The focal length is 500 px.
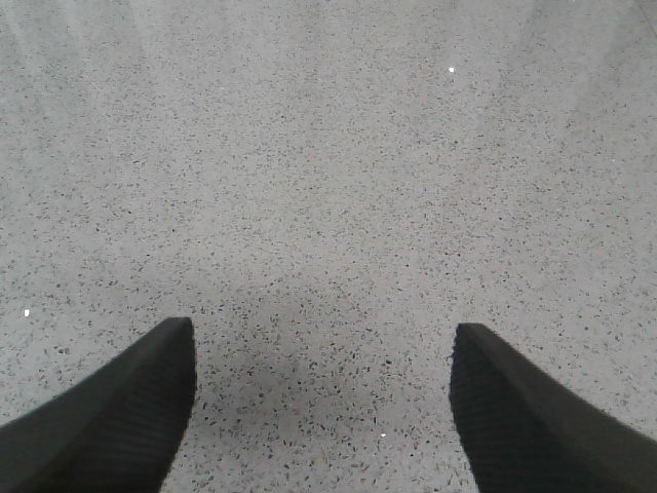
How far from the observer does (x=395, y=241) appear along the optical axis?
1.227 feet

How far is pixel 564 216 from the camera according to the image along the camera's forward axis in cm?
39.9

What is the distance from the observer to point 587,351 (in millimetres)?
330

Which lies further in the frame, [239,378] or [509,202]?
[509,202]

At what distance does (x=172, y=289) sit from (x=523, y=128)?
13.06 inches

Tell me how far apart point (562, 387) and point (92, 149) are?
41.2 centimetres

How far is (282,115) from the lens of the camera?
1.484 feet

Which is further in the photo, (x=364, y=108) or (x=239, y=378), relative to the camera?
(x=364, y=108)

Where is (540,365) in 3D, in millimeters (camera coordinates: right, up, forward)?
(136, -82, 322)

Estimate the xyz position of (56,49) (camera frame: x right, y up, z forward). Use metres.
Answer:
(-0.258, 0.178, 0.492)

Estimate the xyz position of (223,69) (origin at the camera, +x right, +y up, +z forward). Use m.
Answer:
(-0.098, 0.159, 0.488)

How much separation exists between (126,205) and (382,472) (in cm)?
25.7

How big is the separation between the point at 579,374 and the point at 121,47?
483mm

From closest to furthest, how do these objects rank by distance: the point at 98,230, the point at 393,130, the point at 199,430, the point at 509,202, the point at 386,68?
the point at 199,430 < the point at 98,230 < the point at 509,202 < the point at 393,130 < the point at 386,68

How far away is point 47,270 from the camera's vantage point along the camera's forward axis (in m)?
0.344

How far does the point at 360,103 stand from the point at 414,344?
0.241 meters

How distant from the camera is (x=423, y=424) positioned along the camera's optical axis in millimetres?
294

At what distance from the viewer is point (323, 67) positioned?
498 mm

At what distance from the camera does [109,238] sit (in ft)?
1.188

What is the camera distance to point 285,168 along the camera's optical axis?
0.414 metres

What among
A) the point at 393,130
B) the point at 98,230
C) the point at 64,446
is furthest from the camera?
the point at 393,130

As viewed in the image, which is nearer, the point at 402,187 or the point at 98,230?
the point at 98,230

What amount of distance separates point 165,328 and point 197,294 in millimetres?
240
